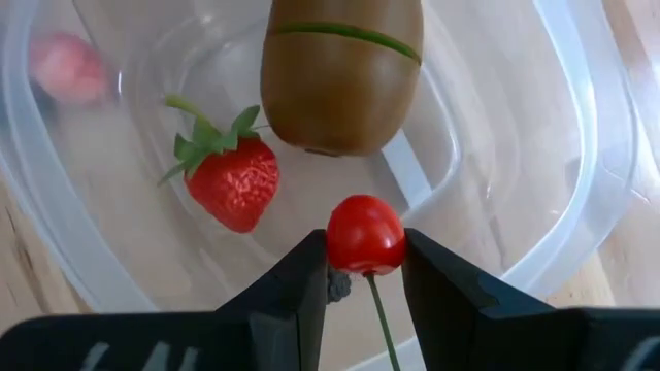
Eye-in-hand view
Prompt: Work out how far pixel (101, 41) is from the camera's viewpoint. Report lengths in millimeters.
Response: 134

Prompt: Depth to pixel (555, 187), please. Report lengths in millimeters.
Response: 157

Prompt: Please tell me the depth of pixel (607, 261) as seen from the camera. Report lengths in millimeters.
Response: 161

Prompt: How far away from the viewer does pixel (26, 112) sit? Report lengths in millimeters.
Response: 131

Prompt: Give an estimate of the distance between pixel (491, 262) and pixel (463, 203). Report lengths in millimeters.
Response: 31

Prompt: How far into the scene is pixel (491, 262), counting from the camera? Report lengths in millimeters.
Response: 155

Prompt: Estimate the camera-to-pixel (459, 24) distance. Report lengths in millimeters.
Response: 151

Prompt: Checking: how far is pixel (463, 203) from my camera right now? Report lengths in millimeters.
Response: 152

